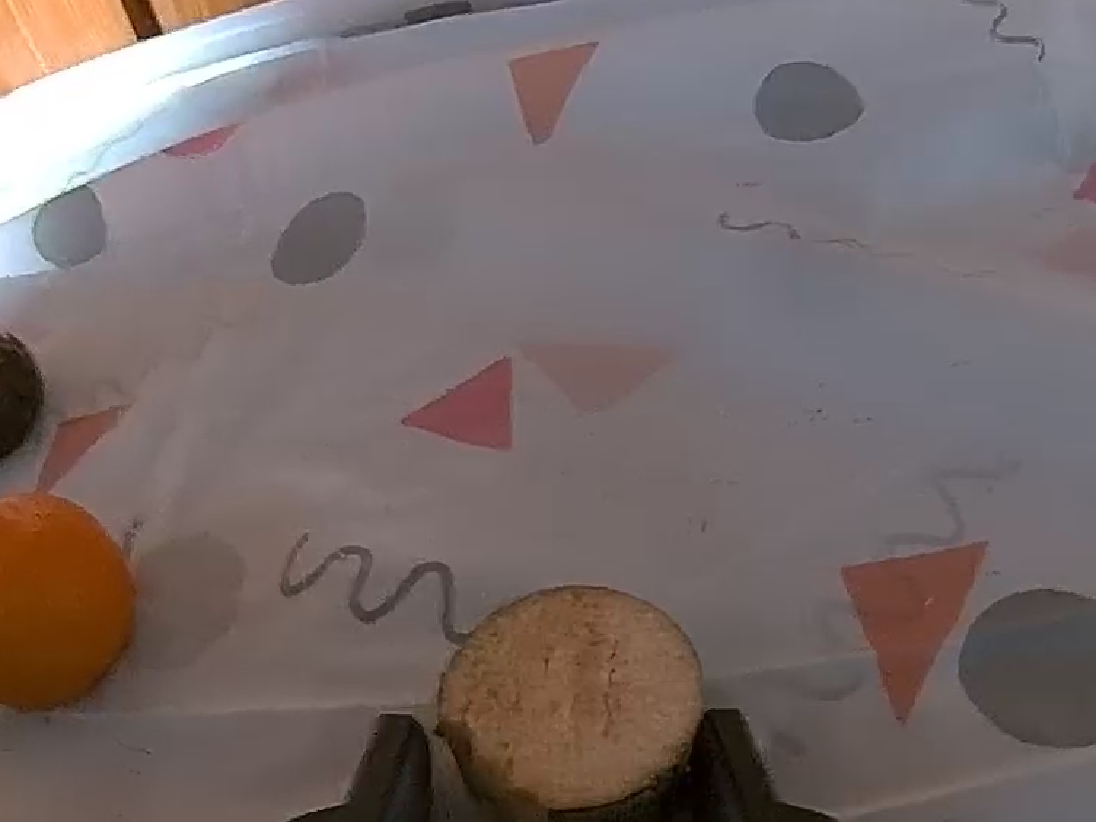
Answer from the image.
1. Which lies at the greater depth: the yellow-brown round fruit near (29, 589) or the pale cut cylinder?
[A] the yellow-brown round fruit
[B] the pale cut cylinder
[A]
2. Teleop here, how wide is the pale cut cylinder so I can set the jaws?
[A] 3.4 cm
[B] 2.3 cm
[A]
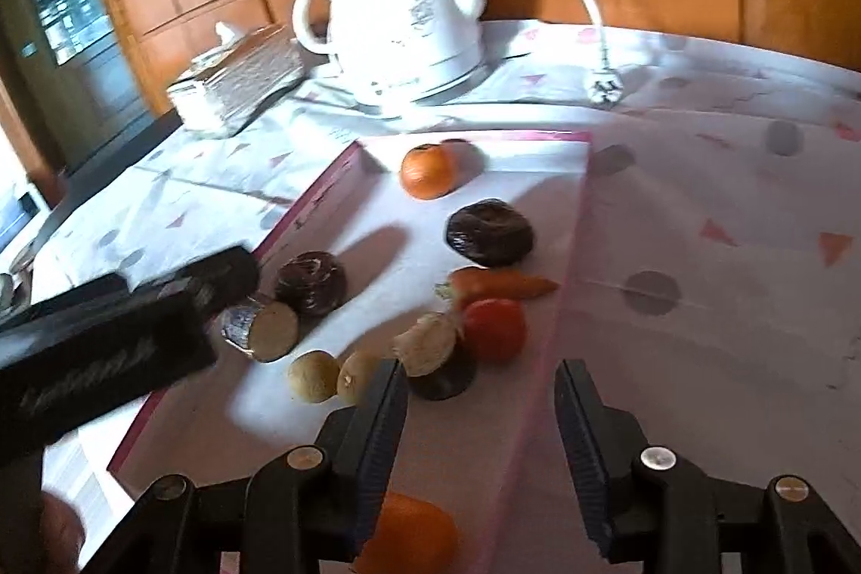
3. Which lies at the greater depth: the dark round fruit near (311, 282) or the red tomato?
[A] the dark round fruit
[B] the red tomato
[A]
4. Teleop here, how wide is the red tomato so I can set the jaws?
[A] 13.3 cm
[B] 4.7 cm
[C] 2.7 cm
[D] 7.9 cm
[C]
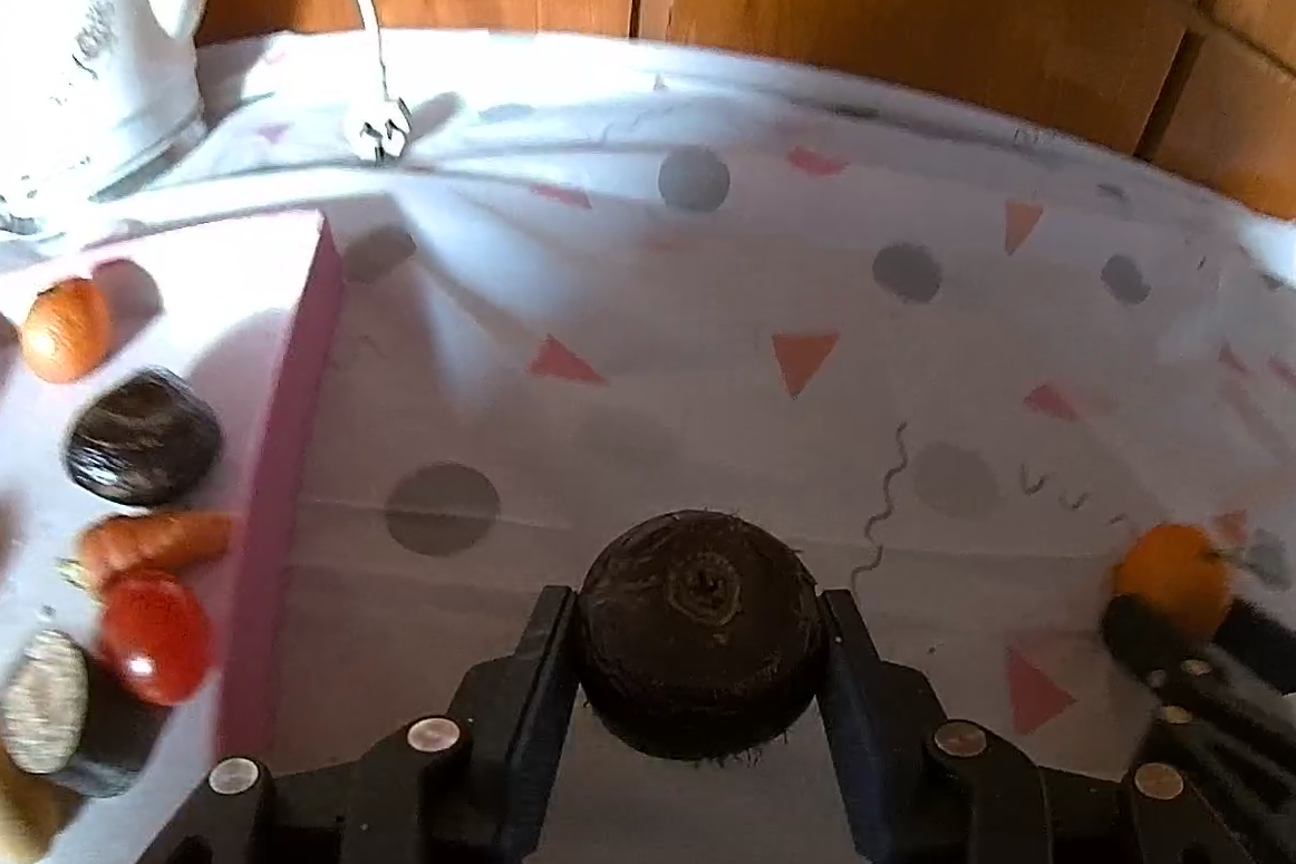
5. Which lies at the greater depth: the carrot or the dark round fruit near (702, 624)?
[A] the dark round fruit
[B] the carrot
[B]
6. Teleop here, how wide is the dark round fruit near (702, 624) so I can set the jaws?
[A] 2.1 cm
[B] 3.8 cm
[B]
